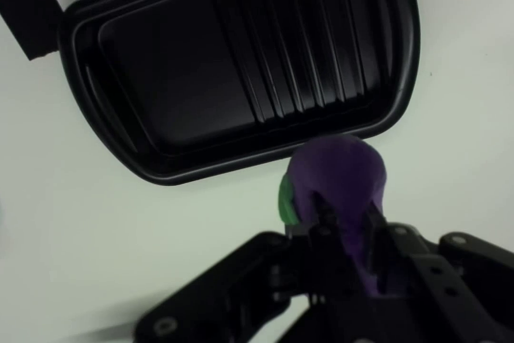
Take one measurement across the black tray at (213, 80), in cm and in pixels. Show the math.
True size ≈ 25.4 cm
Opposite edges: (73, 92), (411, 92)
Size in the image = 411 − 73 = 338 px
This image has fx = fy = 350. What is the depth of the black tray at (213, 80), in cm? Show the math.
Distance from the camera = focal length × true size ÷ size in the image = 350 × 25.4 ÷ 338 = 26.3 cm
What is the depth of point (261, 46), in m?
0.271
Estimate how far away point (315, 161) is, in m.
0.170
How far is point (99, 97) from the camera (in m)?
0.277
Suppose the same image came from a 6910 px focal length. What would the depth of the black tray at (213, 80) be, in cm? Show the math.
Distance from the camera = focal length × true size ÷ size in the image = 6910 × 25.4 ÷ 338 = 519.3 cm
